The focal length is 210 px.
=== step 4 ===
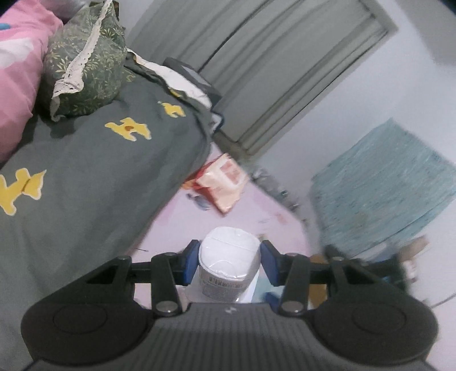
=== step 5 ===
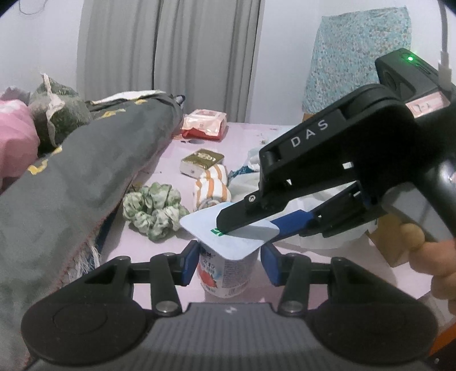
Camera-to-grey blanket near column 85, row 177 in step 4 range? 20.8 centimetres
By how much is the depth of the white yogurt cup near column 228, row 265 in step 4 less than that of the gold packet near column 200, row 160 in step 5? 24.7 centimetres
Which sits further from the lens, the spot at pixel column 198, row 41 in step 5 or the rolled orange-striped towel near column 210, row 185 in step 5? the spot at pixel column 198, row 41 in step 5
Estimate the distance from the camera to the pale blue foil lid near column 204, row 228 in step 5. 14.1 centimetres
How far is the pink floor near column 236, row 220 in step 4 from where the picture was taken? 53.9 centimetres
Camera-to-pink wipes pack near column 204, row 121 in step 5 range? 56.0 centimetres
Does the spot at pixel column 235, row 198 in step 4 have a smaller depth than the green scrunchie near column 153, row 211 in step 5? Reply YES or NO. NO
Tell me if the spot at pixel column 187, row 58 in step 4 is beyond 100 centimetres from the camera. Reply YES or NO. YES
